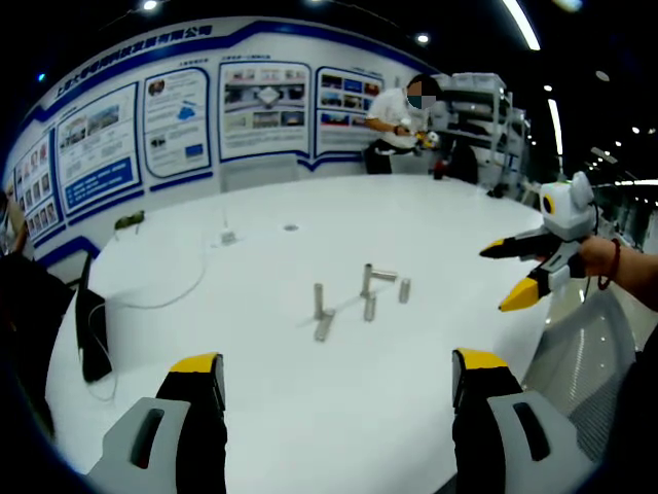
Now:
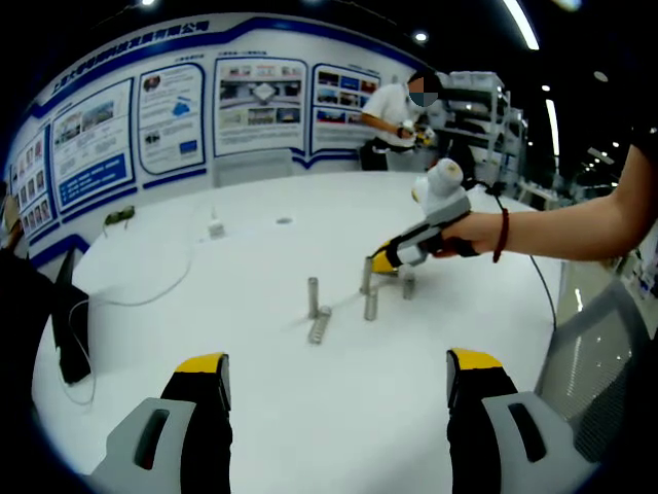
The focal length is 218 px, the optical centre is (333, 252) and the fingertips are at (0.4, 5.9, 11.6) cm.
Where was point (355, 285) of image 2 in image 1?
[356, 289]
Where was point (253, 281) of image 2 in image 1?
[263, 286]
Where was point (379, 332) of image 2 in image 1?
[380, 332]
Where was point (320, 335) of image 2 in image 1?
[324, 335]
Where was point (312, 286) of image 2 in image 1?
[317, 291]
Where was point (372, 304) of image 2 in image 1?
[372, 306]
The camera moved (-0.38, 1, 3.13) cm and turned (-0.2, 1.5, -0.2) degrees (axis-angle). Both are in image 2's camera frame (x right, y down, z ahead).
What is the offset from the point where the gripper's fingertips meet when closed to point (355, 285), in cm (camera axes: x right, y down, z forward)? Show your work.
Match in image 1: (356, 289)
Lens distortion: small
With the camera's turn undone = (356, 289) rotated by (0.2, -1.5, 0.2) degrees = (350, 288)
Shift in x = 350 − 355 = -5 px, too small to triangulate
Depth ≈ 33.1 cm
Right of the camera = (x − centre x) × depth / focal length = (355 − 333) × 33.1 / 218 = 3.3 cm
Down from the camera = (y − centre y) × depth / focal length = (285 − 252) × 33.1 / 218 = 5.0 cm
From the fingertips = (right, down, depth) − fingertips = (3.3, 5.0, 33.1) − (0.4, 5.9, 11.6) = (2.9, -0.9, 21.5) cm
Between the fingers? no
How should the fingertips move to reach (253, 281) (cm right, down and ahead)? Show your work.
Match in image 1: (263, 286)
Lens distortion: small
With the camera's turn undone = (263, 286) rotated by (0.2, -1.5, 0.2) degrees = (257, 285)
Shift in x = 257 − 253 = 4 px, too small to triangulate
Depth ≈ 32.8 cm
Right of the camera ≈ -12.8 cm
Down from the camera ≈ 4.6 cm
From the fingertips = (right, down, depth) − fingertips = (-12.8, 4.6, 32.8) − (0.4, 5.9, 11.6) = (-13.2, -1.3, 21.2) cm
Between the fingers? no
